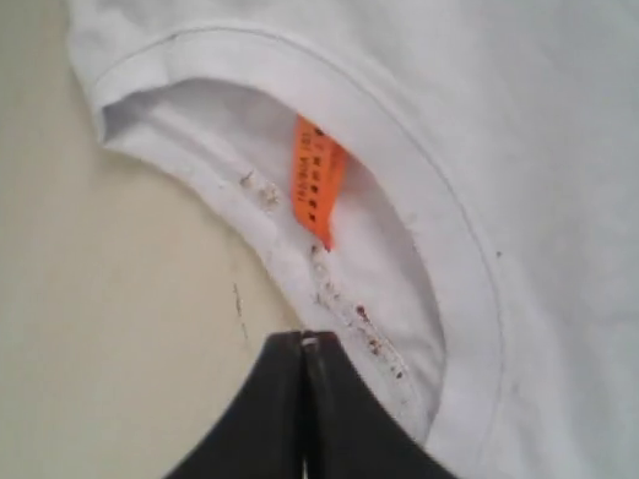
**Question:** How do the spot at (26, 16) and the orange tag at (319, 175) compare, which is closer to the camera?
**Answer:** the orange tag at (319, 175)

**Question:** Does the spot at (196, 128) or the spot at (472, 409) sit farther from the camera?
**Answer:** the spot at (196, 128)

**Question:** Need depth of the spot at (155, 189) from the camera. Measure in millimeters.
**Answer:** approximately 253 millimeters

**Question:** What depth would a depth sensor at the camera report for the ribbed collar at (421, 195), in millimeters?
**Answer:** approximately 188 millimeters

**Question:** At what distance from the camera does the spot at (341, 146) appear, in millimeters?
**Answer:** approximately 195 millimeters

**Question:** For this image, is the camera closer to the spot at (628, 395) or not, when compared with the spot at (15, 162)?
**Answer:** yes

